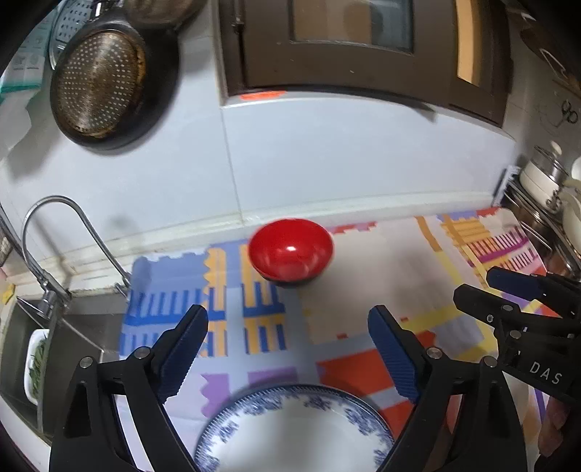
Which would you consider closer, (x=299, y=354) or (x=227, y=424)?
(x=227, y=424)

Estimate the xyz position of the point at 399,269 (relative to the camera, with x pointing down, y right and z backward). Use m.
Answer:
(0.038, 0.191, -0.346)

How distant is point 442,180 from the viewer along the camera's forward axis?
39.5 cm

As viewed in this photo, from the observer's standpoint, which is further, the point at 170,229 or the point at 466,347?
the point at 170,229

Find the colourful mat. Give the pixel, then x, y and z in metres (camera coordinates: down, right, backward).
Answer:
(381, 261), at (0.026, 0.161, -0.357)

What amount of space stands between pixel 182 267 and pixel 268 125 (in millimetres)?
273

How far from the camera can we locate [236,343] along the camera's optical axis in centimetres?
27.4

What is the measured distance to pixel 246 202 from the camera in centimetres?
36.6

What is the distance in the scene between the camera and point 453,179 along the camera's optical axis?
15.60 inches

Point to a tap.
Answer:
[46, 281]

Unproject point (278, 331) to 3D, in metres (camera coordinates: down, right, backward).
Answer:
(0.114, -0.012, -0.286)

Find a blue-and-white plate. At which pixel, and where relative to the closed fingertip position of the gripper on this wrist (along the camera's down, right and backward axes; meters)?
[294,432], offset (0.168, 0.008, -0.051)

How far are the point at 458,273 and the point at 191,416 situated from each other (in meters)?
0.49

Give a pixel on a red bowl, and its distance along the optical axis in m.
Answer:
(291, 251), 0.356 m

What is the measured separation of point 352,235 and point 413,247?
4.91 inches

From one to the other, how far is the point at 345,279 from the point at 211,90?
0.34 metres

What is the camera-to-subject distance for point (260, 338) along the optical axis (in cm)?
28.0

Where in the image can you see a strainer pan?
[98,84]

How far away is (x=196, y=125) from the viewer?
25.6cm

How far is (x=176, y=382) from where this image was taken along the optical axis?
6.9cm

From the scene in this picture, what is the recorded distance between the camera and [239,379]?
0.24 m

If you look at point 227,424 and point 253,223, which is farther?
point 253,223
